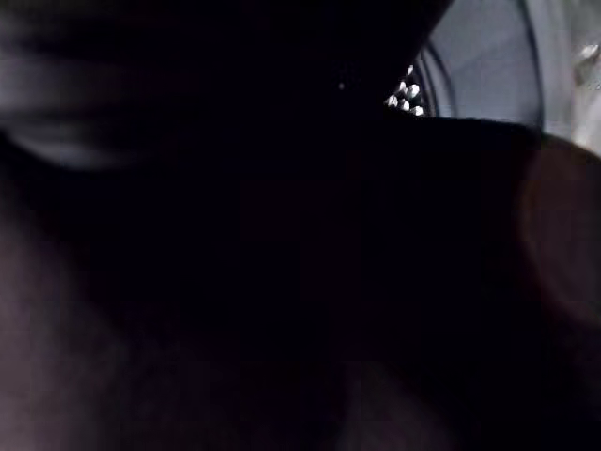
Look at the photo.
Query: Distance of the spot at pixel (383, 427) from the lens?
1. 2 centimetres
2. 5 centimetres
Result: 2
Query: Distance of the spot at pixel (31, 370) from the lens?
1. 3 centimetres
2. 5 centimetres
Result: 2
Query: Distance of the spot at pixel (543, 256) from the lens?
1. 31 centimetres
2. 8 centimetres
3. 15 centimetres
Result: 2
Query: Distance of the spot at pixel (577, 258) from the lens?
1. 8 centimetres
2. 5 centimetres
Result: 1
Query: Distance of the spot at pixel (587, 333) from the lens?
1. 30 centimetres
2. 15 centimetres
3. 7 centimetres
4. 64 centimetres
Result: 3
Query: Distance of the spot at pixel (42, 414) from the lens?
1. 5 centimetres
2. 2 centimetres
Result: 1
